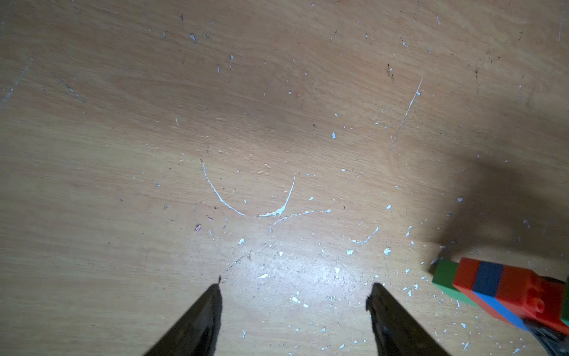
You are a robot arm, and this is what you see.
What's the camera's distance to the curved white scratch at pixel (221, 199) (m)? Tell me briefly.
The camera is 0.210m from the curved white scratch at pixel (221, 199).

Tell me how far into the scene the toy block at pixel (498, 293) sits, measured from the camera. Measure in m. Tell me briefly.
Approximately 0.190m.

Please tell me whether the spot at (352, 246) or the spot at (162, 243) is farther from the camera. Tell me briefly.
the spot at (352, 246)

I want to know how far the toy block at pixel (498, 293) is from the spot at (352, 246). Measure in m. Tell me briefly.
My estimate is 0.137m.

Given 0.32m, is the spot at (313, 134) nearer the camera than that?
Yes.

